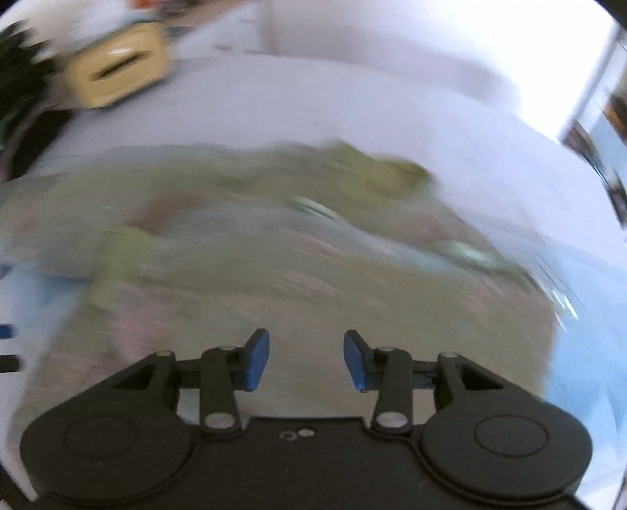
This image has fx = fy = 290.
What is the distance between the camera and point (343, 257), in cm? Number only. 22.8
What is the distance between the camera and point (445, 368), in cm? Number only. 8.0
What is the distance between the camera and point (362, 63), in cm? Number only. 84.4
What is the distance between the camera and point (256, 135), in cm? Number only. 32.0
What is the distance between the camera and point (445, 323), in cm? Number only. 20.6
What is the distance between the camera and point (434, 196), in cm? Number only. 28.1
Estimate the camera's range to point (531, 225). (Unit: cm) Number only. 27.0
